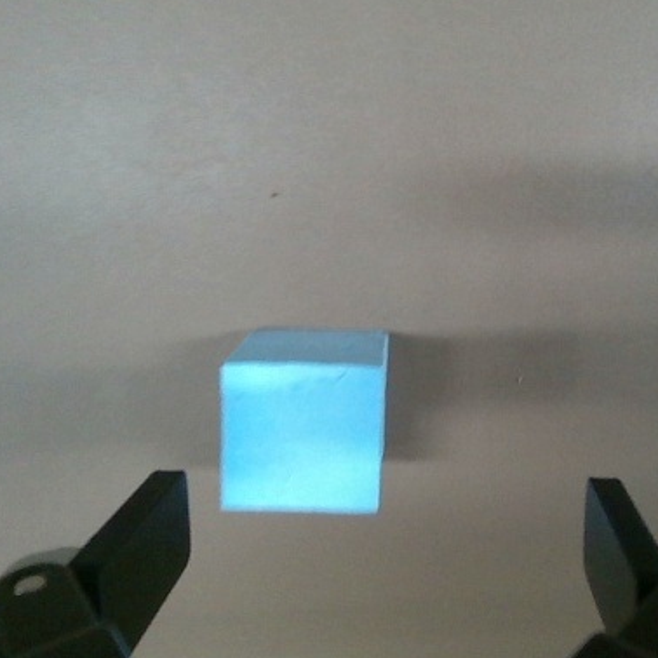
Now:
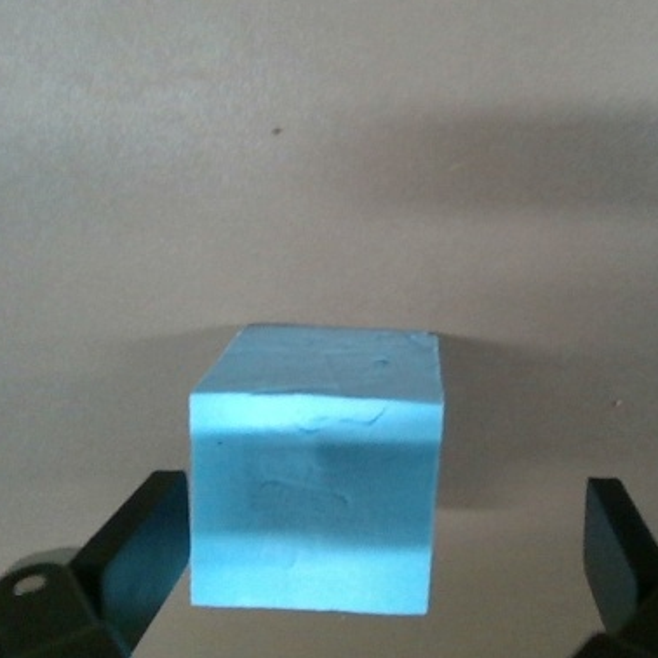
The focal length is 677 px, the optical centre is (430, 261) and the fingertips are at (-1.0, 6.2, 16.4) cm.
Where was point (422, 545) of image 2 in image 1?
[373, 462]
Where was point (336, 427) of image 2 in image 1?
[317, 383]
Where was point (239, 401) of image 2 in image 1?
[254, 368]
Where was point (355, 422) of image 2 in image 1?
[330, 379]
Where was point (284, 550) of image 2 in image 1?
[284, 467]
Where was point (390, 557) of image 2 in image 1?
[352, 471]
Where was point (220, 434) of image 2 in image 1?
[241, 390]
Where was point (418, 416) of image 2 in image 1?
[368, 374]
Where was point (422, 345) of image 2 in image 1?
[377, 338]
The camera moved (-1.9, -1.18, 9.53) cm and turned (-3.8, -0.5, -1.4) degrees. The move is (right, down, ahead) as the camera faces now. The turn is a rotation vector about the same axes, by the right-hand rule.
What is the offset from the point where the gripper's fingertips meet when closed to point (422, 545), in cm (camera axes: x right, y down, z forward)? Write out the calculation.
Match in image 1: (373, 462)
Lens distortion: small
Corrected for the turn = (373, 462) rotated by (3.8, 0.5, 1.4) degrees = (376, 413)
Disparity in y = 413 − 545 = -132 px
Pixels from centre = 413 − 261 = 152 px
Depth = (focal length × move down − pixels from centre × move ahead) / disparity = (677 × (-1.18) − 152 × 9.53) / (-132) = (-798.86 − 1448.56) / (-132) = -2247.42 / (-132) = 17.0 cm
Right of the camera = (x − centre x) × depth / focal length = (422 − 430) × 17.0 / 677 = -0.2 cm
Down from the camera = (y − centre y) × depth / focal length = (545 − 261) × 17.0 / 677 = 7.1 cm
Offset = (right, down, depth) − fingertips = (-0.2, 7.1, 17.0) − (-1.0, 6.2, 16.4) = (0.8, 0.9, 0.6) cm
Between the fingers? maybe
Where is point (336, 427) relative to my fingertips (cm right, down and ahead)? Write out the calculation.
Match in image 1: (317, 383)
Lens distortion: small
Corrected for the turn = (317, 383) rotated by (3.8, 0.5, 1.4) degrees = (322, 334)
Disparity in y = 334 − 427 = -93 px
Pixels from centre = 334 − 261 = 73 px
Depth = (focal length × move down − pixels from centre × move ahead) / disparity = (677 × (-1.18) − 73 × 9.53) / (-93) = (-798.86 − 695.69) / (-93) = -1494.55 / (-93) = 16.1 cm
Right of the camera = (x − centre x) × depth / focal length = (336 − 430) × 16.1 / 677 = -2.2 cm
Down from the camera = (y − centre y) × depth / focal length = (427 − 261) × 16.1 / 677 = 3.9 cm
Offset = (right, down, depth) − fingertips = (-2.2, 3.9, 16.1) − (-1.0, 6.2, 16.4) = (-1.2, -2.3, -0.3) cm
Between the fingers? no
